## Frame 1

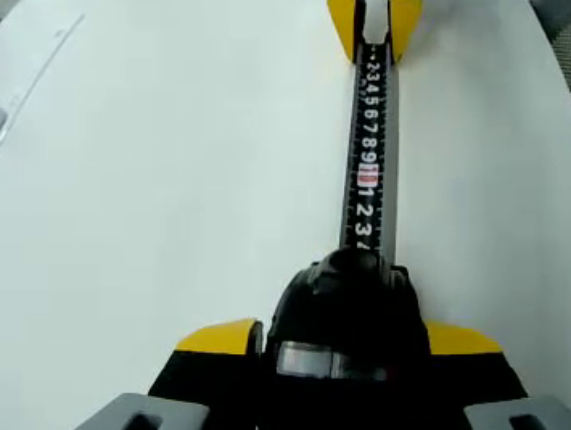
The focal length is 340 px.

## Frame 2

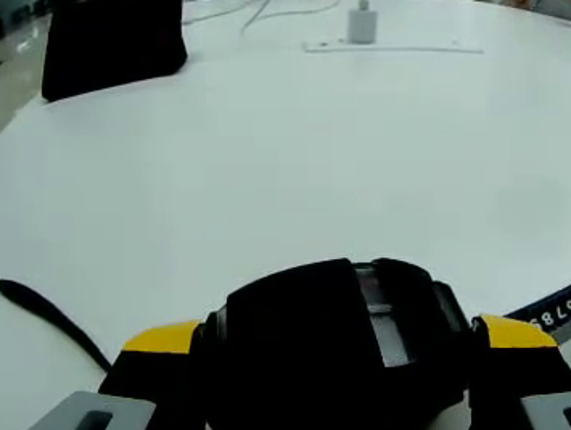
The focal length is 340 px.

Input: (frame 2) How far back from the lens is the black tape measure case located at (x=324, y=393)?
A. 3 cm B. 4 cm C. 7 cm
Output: C
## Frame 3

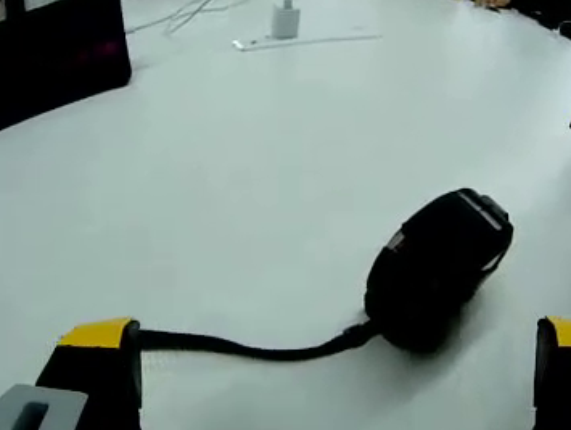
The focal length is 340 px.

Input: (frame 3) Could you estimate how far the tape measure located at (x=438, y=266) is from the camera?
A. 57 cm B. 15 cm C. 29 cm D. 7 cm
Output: B
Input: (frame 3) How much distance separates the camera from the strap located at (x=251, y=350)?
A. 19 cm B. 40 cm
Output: A
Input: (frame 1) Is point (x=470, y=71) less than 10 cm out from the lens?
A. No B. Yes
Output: A
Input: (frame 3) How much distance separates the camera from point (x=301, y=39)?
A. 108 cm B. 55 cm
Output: B
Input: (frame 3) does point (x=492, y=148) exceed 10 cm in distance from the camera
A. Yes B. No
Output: A
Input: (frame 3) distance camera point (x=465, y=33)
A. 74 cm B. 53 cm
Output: A
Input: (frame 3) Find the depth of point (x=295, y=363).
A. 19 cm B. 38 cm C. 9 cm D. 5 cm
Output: A
